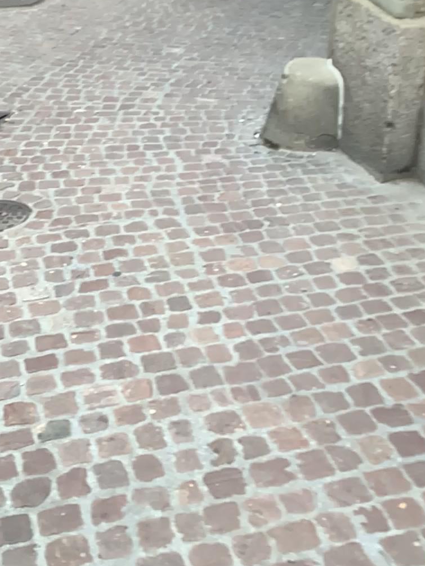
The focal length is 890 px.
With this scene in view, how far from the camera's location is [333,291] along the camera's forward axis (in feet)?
10.2

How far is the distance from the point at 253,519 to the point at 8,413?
77 centimetres

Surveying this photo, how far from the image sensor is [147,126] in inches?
181

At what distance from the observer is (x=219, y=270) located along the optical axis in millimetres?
3255

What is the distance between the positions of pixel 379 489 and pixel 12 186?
2.30m

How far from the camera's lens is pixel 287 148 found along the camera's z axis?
4287 mm

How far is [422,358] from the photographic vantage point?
9.08ft

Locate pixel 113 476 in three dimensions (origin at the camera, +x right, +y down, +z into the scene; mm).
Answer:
(-250, 486, 2334)

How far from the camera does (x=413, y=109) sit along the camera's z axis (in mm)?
3795

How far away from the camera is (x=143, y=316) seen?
2.99 m

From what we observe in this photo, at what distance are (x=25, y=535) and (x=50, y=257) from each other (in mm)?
1378

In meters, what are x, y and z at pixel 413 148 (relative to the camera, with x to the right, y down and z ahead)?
(0.89, -0.59, 3.90)

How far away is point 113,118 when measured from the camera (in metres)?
4.72

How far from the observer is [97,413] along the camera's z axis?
8.38 ft

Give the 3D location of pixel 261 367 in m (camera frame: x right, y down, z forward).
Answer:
(0.15, 0.25, 2.74)
